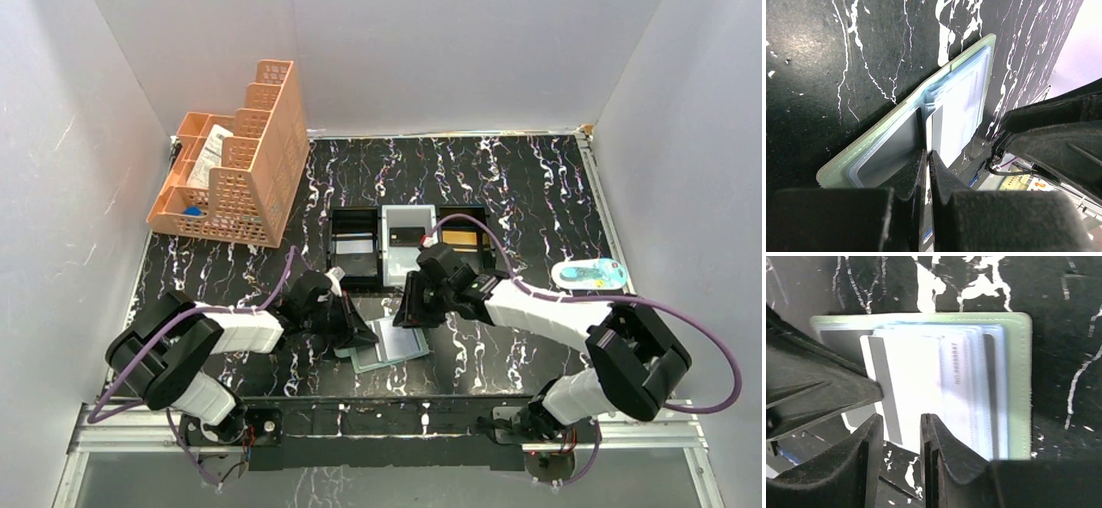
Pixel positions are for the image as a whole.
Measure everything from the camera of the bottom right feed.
How far sideways must you move the gripper to be aligned with the white credit card at (x=913, y=389)?
Answer: 0.6cm right, more or less.
Distance the end effector must still advance to draw even with the white credit card at (x=913, y=389)?
Answer: Estimated 3.4cm.
